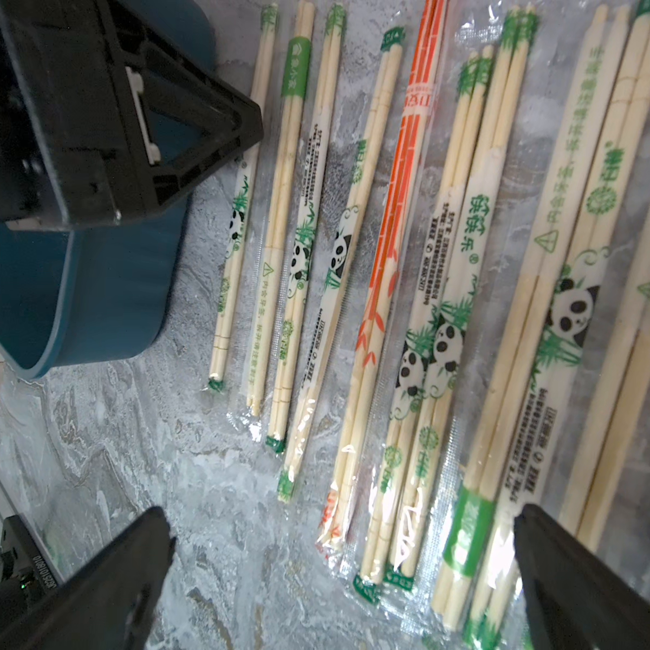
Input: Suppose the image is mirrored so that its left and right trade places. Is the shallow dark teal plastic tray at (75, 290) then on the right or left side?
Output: right
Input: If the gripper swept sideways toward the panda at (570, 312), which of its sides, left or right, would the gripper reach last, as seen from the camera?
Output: right
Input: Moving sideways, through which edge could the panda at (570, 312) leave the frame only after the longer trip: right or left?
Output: left
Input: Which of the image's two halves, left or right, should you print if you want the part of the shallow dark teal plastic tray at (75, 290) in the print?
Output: left
